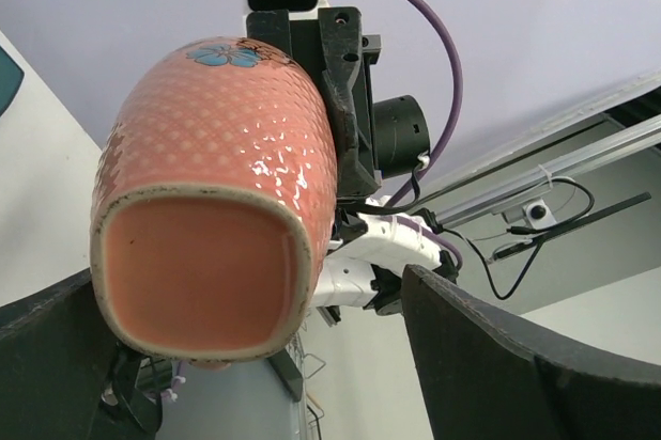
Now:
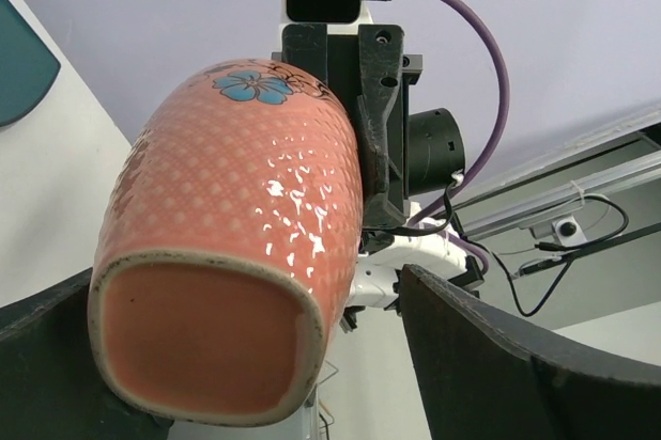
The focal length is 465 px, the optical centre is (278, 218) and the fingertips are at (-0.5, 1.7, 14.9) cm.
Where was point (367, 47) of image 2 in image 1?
[327, 28]
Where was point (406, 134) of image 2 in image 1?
[372, 114]
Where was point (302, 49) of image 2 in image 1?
[266, 34]
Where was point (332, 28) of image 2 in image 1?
[293, 15]
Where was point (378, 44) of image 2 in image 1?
[337, 25]
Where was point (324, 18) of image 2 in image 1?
[285, 6]
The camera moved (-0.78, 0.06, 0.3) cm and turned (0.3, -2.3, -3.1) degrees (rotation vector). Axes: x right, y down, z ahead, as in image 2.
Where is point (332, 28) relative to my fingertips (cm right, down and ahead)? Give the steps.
In image 1: (293, 15)
Lens distortion: small
With the camera's turn undone = (293, 15) rotated by (-0.3, 2.3, 3.1) degrees = (323, 19)
Shift in x = 323 - 332 = -9 px, too small to triangulate
Estimated depth ~ 25.7 cm
Right of the camera = (x - centre x) * depth / focal length = (332 - 278) * 25.7 / 465 = 3.0 cm
Down from the camera = (y - centre y) * depth / focal length = (28 - 218) * 25.7 / 465 = -10.5 cm
From the fingertips = (right, down, depth) - fingertips = (3.0, -10.5, 25.7) - (-0.5, 1.7, 14.9) = (3.5, -12.2, 10.8) cm
Between the fingers? no
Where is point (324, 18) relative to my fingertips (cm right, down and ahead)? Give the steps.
In image 1: (285, 6)
Lens distortion: small
With the camera's turn undone = (285, 6) rotated by (-0.3, 2.3, 3.1) degrees = (315, 10)
Shift in x = 315 - 324 = -9 px, too small to triangulate
Estimated depth ~ 25.7 cm
Right of the camera = (x - centre x) * depth / focal length = (324 - 278) * 25.7 / 465 = 2.5 cm
Down from the camera = (y - centre y) * depth / focal length = (18 - 218) * 25.7 / 465 = -11.1 cm
From the fingertips = (right, down, depth) - fingertips = (2.5, -11.1, 25.7) - (-0.5, 1.7, 14.9) = (3.0, -12.8, 10.8) cm
Between the fingers? no
